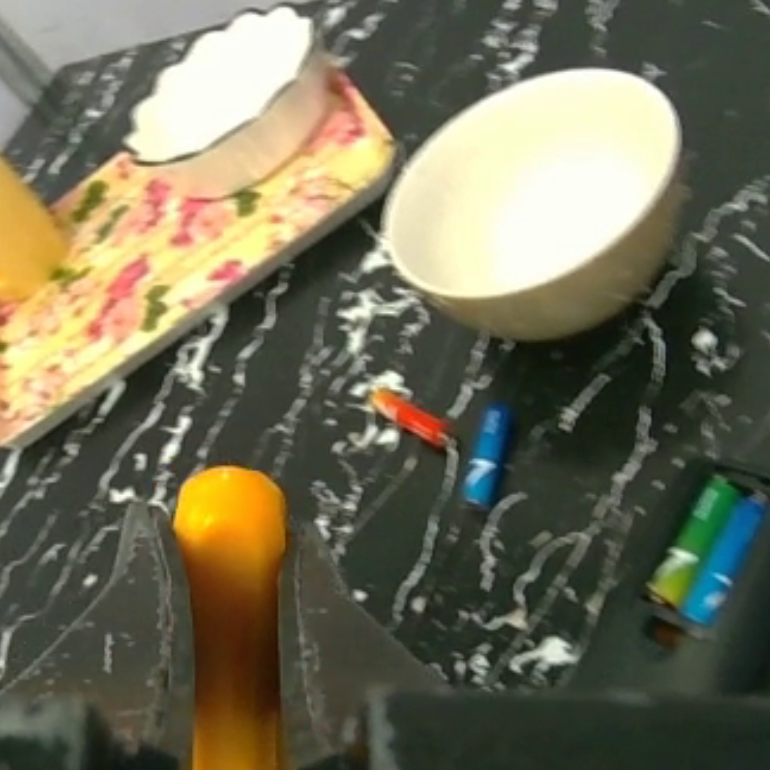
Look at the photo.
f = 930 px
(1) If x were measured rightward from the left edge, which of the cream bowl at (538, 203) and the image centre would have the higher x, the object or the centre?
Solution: The object.
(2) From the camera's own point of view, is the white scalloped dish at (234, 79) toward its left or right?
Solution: Left.
